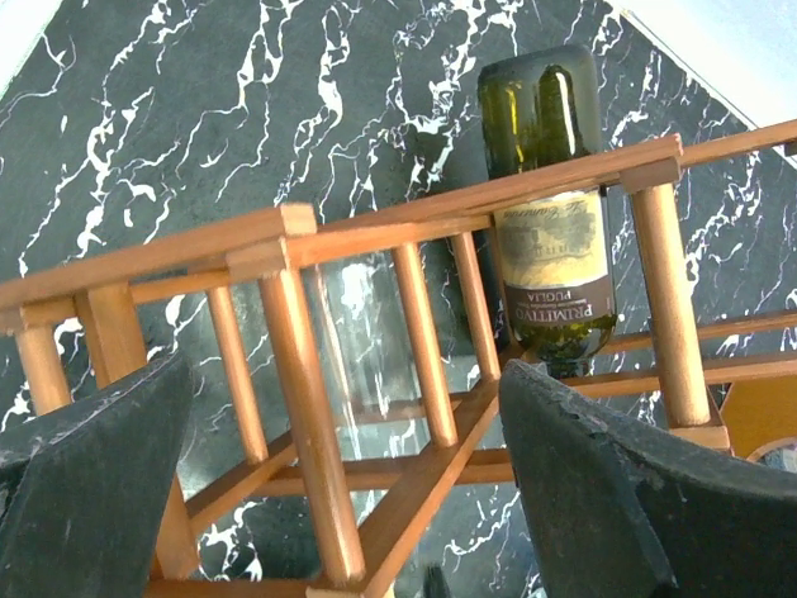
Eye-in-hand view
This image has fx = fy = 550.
green labelled wine bottle pixel	(x=551, y=256)
the wooden post near (x=311, y=421) horizontal offset from tool tip (cm; positive means right)	-0.9
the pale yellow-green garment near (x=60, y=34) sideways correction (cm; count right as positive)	not in frame
